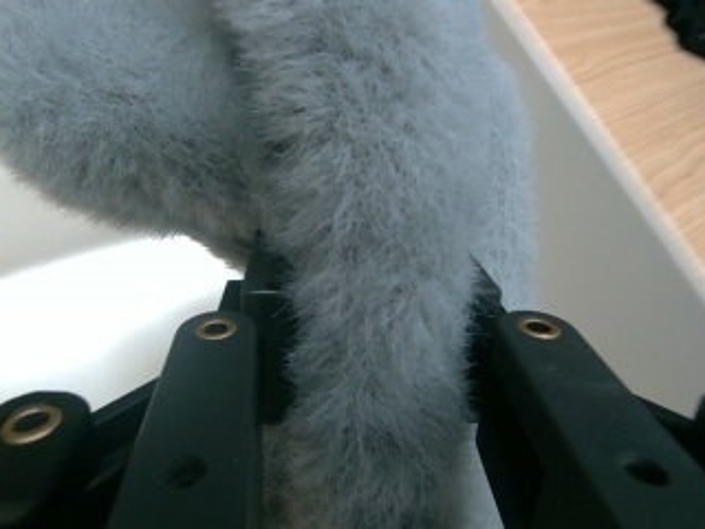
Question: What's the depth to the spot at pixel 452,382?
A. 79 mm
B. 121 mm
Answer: A

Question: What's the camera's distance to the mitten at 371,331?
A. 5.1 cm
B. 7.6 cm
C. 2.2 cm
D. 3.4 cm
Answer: B

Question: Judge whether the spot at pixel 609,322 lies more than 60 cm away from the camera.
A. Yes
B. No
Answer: B

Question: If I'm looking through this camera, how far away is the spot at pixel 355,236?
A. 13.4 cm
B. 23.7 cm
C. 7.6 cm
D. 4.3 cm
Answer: C

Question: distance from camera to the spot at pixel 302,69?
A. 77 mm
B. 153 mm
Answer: A

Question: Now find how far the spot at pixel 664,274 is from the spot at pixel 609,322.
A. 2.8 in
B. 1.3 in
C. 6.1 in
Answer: A

